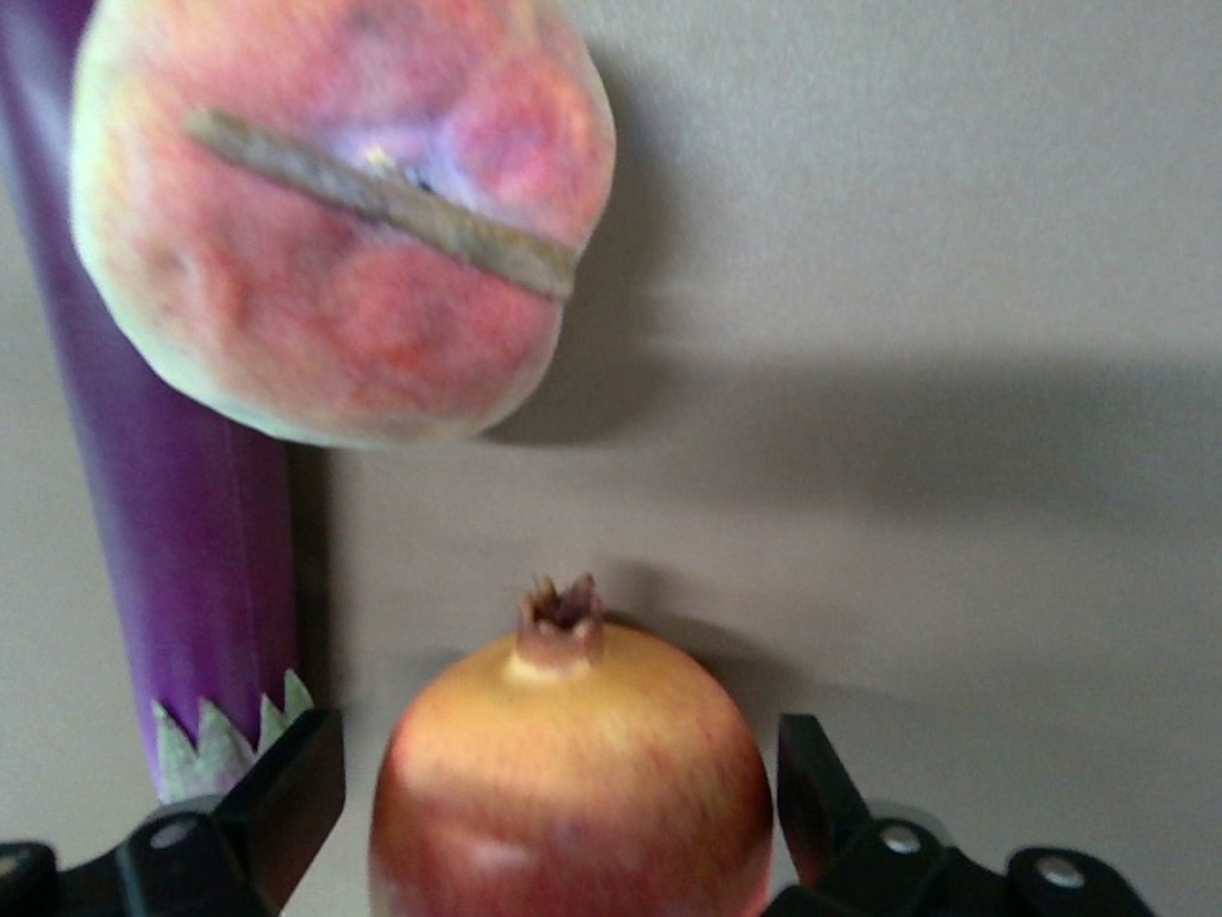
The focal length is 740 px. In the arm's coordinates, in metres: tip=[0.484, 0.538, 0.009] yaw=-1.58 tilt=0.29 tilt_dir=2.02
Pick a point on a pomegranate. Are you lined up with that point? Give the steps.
Pomegranate: at (569, 784)
Spot straight below the gripper: (585, 696)
Gap right in the picture: about 0.015 m (measured in the arm's xy plane; from this camera angle, the point appears left of the landing spot)
Gap up in the picture: about 0.022 m (measured in the arm's xy plane; from this camera angle, the point appears below the landing spot)
Picture right, in the arm's axes = (cos(yaw), sin(yaw)) = (cos(-1.58), sin(-1.58)) = (-0.009, -1.000)
Picture up, in the arm's axes = (-sin(yaw), cos(yaw)) = (1.000, -0.009)
Move = gap right * picture right + gap up * picture up = 0.015 * (-0.009, -1.000) + 0.022 * (1.000, -0.009) = (0.022, -0.015) m
Goal = tip + move = (0.484, 0.538) + (0.022, -0.015) = (0.506, 0.523) m
Length of the move = sqrt(0.022^2 + (-0.015)^2) = 0.027 m
Lined up (within 0.02 m)? 0.027 >= 0.02, so no
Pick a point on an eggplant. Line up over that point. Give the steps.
Eggplant: at (182, 518)
Spot straight below the gripper: (585, 696)
Gap right in the picture: about -0.076 m
Gap up in the picture: about 0.050 m
Picture right, in the arm's axes = (cos(yaw), sin(yaw)) = (cos(-1.58), sin(-1.58)) = (-0.009, -1.000)
Picture up, in the arm's axes = (-sin(yaw), cos(yaw)) = (1.000, -0.009)
Move = gap right * picture right + gap up * picture up = -0.076 * (-0.009, -1.000) + 0.050 * (1.000, -0.009) = (0.051, 0.076) m
Goal = tip + move = (0.484, 0.538) + (0.051, 0.076) = (0.535, 0.614) m
Length of the move = sqrt(0.051^2 + 0.076^2) = 0.092 m
Lined up to begin with (within 0.02 m)? 0.092 >= 0.02, so no
